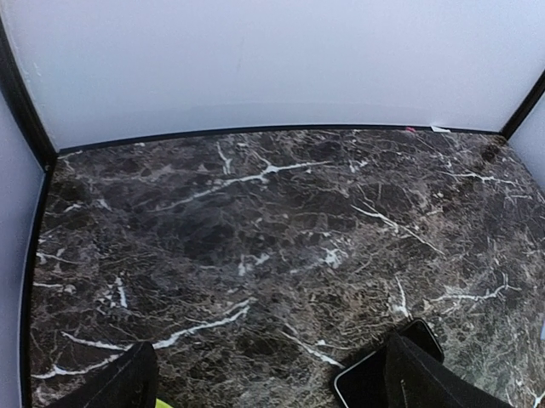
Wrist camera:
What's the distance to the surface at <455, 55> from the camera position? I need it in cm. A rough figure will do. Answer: 45 cm.
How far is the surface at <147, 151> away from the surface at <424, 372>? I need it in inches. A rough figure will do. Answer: 18 in.
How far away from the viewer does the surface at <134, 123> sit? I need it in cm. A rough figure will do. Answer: 44 cm.
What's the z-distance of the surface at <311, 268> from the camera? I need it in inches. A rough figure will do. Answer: 14 in.
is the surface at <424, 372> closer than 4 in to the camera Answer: Yes.
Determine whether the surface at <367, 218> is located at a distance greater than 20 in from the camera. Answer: No.
